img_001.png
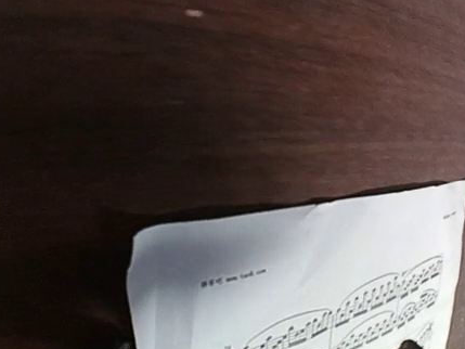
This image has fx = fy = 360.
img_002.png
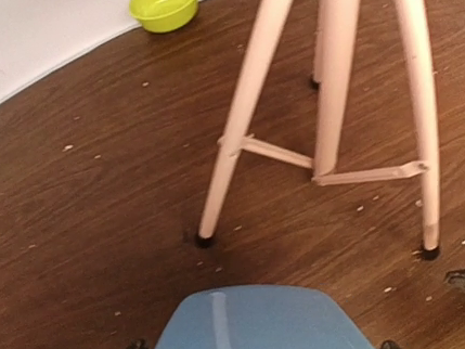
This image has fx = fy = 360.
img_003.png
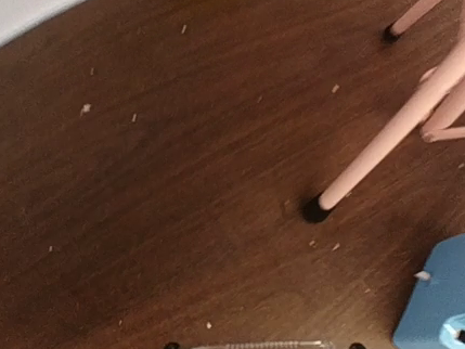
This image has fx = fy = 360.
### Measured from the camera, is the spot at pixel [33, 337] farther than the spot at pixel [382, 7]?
no

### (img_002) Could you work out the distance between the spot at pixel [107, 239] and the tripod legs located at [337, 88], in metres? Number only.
0.303

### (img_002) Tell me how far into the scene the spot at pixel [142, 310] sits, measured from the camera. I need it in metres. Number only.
0.358

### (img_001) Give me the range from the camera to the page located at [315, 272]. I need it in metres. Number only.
0.131

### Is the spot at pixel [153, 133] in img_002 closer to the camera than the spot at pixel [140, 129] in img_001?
no

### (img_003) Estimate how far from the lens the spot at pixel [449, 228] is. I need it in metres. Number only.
0.296

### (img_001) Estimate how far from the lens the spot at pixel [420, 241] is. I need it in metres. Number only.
0.171

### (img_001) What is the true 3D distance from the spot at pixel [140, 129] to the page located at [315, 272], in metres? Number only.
0.082

